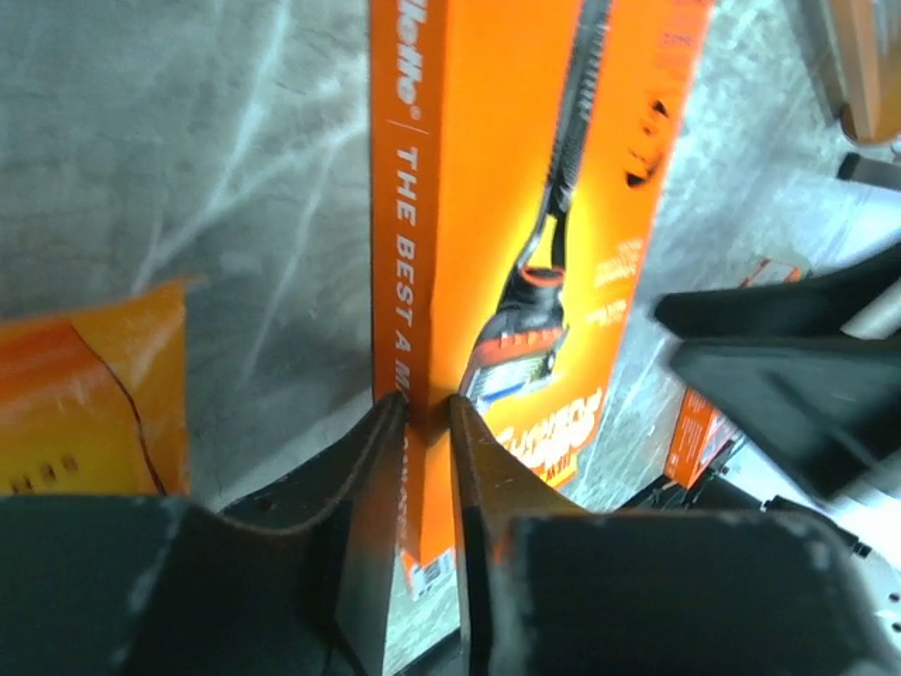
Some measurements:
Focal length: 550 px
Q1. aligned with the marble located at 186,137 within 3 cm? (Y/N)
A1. N

